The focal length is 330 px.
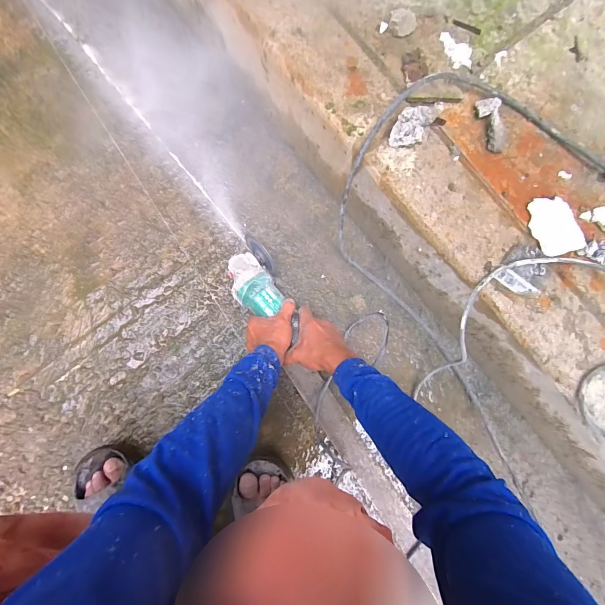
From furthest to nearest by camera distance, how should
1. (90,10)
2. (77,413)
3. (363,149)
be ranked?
(90,10) > (77,413) > (363,149)

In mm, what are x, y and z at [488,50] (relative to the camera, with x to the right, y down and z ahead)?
(301, -408, 532)

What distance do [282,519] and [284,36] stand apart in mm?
635

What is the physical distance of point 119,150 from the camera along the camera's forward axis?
64.2 cm

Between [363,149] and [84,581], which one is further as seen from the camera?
[363,149]

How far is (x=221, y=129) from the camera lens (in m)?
0.668

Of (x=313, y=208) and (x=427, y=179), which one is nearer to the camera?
(x=427, y=179)

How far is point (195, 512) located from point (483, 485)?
27.0 centimetres

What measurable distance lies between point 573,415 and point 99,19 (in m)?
1.128

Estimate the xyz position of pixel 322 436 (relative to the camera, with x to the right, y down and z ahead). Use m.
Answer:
(0.038, 0.255, 0.624)

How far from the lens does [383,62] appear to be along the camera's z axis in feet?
1.692

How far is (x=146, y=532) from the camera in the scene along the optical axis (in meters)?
0.245

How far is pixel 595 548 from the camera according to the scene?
0.633 m

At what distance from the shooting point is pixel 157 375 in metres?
0.613

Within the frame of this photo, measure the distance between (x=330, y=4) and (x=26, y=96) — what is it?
602 mm

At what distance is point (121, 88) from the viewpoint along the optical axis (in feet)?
2.171

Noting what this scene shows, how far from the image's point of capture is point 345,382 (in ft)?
1.503

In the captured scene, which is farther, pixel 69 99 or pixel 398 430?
pixel 69 99

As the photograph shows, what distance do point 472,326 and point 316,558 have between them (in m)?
0.474

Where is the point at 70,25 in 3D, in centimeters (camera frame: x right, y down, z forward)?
(-46.4, -55.3, 65.7)

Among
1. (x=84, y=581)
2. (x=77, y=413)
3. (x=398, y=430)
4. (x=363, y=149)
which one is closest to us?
(x=84, y=581)

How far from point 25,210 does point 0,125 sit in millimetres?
176

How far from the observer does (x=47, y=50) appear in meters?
0.646
